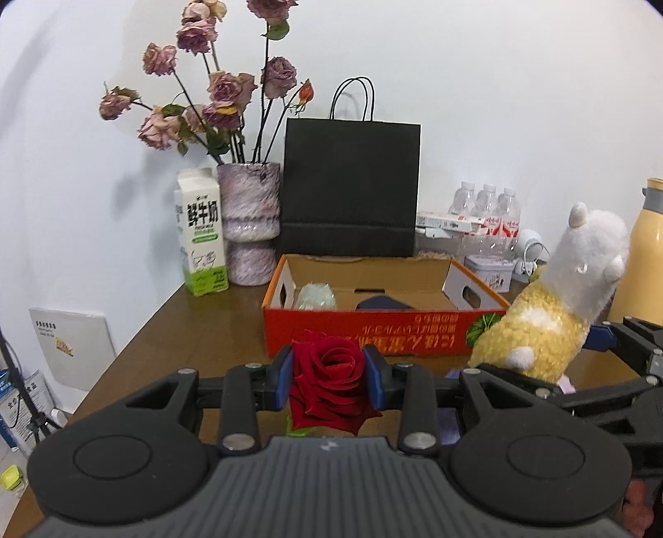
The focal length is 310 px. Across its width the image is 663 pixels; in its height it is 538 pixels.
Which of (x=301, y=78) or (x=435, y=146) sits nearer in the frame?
(x=301, y=78)

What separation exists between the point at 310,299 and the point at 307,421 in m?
0.311

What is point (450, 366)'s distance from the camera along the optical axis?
14.33 inches

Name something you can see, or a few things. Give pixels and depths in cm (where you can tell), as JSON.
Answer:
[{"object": "milk carton", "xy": [201, 240], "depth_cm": 52.1}, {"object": "yellow flask", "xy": [647, 256]}, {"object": "red cardboard box", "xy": [369, 335], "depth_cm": 36.6}, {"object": "black paper bag", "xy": [350, 186], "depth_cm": 55.2}]

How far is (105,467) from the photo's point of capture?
40 mm

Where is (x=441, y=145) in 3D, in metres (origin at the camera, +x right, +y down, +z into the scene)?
(0.255, -0.299, 0.631)

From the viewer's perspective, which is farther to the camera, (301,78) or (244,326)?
(301,78)

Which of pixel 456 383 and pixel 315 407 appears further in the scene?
pixel 315 407

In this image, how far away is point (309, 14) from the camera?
514 mm

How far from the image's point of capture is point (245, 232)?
21.65 inches

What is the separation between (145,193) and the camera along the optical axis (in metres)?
0.635

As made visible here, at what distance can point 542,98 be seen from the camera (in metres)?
0.579

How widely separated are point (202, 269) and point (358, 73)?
1.724ft

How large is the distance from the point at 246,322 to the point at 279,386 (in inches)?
14.92

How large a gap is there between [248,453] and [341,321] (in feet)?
0.993

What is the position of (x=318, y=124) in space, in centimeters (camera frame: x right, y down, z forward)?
(-2.2, -27.7, 51.9)

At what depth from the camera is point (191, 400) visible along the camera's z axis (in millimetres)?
82

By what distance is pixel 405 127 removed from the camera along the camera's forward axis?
19.97 inches
